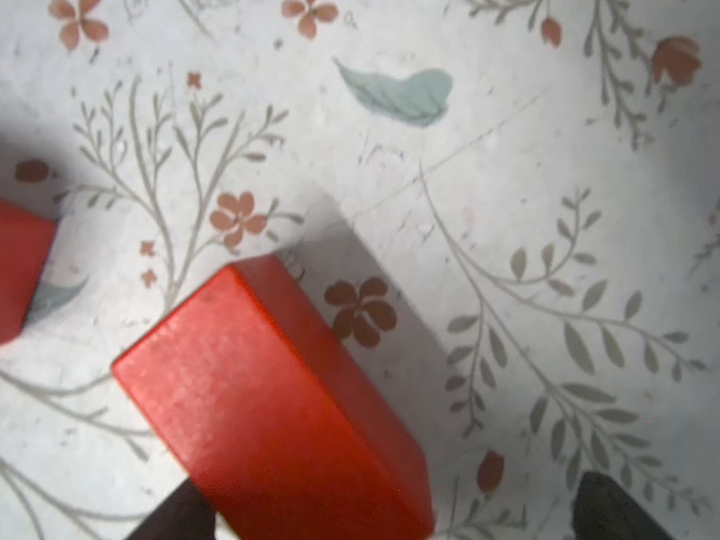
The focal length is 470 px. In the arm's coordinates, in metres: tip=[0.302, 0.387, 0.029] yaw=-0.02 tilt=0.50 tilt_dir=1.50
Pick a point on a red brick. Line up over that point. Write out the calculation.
Red brick: at (272, 434)
Where the gripper would land: (404, 503)
Error right in the image ≈ -0.023 m
Error up in the image ≈ 0.018 m
Image right, in the arm's axes = (cos(yaw), sin(yaw)) = (cos(-0.02), sin(-0.02)) = (1.000, -0.020)
Image up, in the arm's axes = (-sin(yaw), cos(yaw)) = (0.020, 1.000)
Move = error right × image right + error up × image up = -0.023 × (1.000, -0.020) + 0.018 × (0.020, 1.000) = (-0.023, 0.018) m
New position = tip + move = (0.302, 0.387) + (-0.023, 0.018) = (0.279, 0.405) m
Distance to move = √((-0.023)² + 0.018²) = 0.029 m
Lined up to begin with (within 0.02 m)? 0.029 ≥ 0.02, so no
